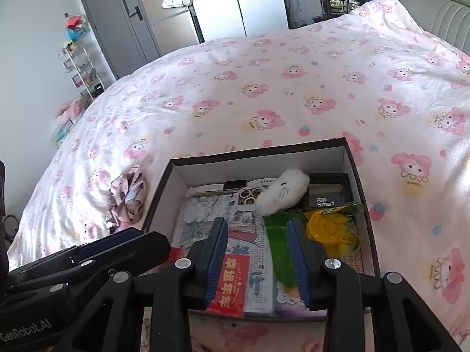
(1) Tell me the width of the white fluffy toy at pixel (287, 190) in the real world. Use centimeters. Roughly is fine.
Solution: 5 centimeters
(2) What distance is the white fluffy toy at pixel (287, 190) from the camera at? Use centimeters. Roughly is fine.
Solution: 28 centimeters
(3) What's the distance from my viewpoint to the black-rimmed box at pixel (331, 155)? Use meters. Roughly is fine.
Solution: 0.32 meters
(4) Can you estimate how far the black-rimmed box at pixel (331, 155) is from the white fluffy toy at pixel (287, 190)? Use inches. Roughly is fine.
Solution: 4 inches
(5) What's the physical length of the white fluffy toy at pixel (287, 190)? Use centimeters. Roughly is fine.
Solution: 8 centimeters
